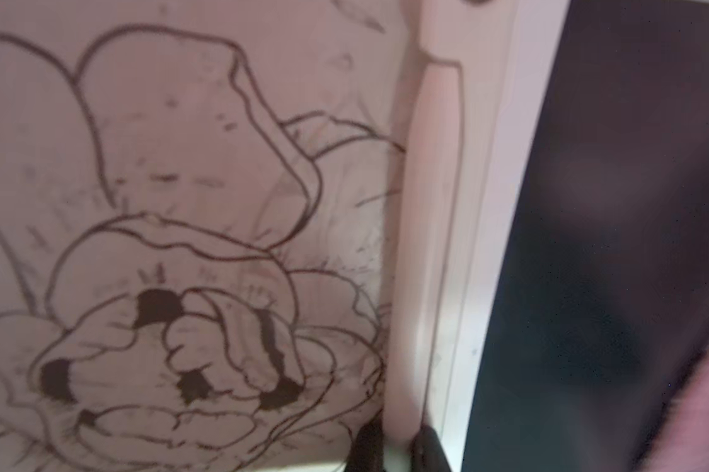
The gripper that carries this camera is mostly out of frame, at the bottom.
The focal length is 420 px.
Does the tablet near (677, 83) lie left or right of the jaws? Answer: right
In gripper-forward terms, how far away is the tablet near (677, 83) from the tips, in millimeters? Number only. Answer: 12
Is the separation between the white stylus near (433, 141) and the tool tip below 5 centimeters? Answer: no
